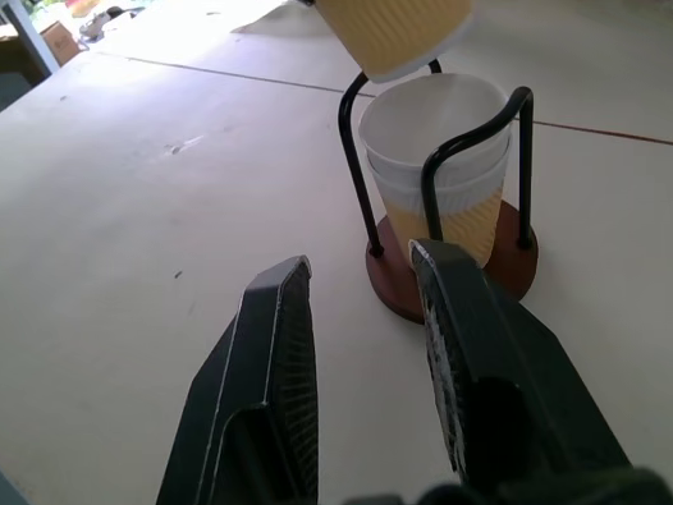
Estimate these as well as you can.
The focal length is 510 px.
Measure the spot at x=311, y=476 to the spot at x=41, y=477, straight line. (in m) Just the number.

0.252

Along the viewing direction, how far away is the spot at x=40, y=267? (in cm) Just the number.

36.9

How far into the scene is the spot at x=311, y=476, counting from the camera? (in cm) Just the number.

7.7

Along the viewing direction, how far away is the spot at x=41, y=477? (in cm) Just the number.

26.1

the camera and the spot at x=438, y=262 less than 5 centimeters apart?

No

